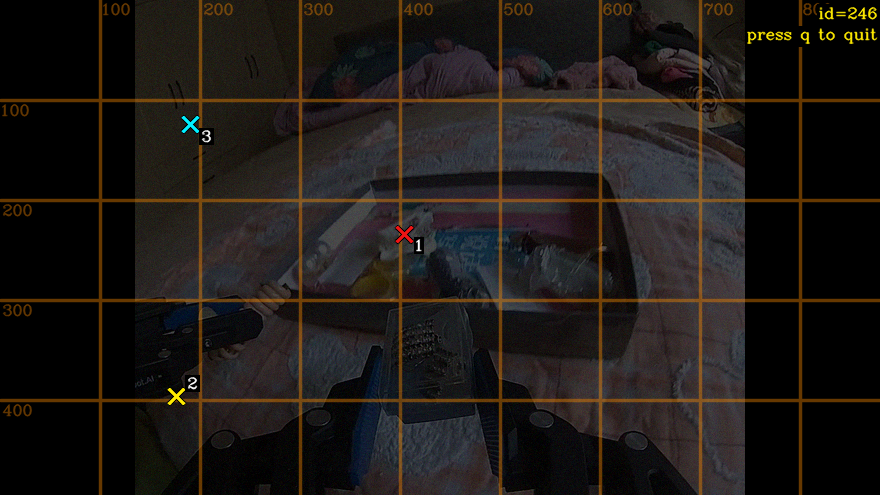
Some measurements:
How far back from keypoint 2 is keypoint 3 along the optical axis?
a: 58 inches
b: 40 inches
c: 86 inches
a
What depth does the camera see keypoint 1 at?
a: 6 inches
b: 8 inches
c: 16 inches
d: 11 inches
d
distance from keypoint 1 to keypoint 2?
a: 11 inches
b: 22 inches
a
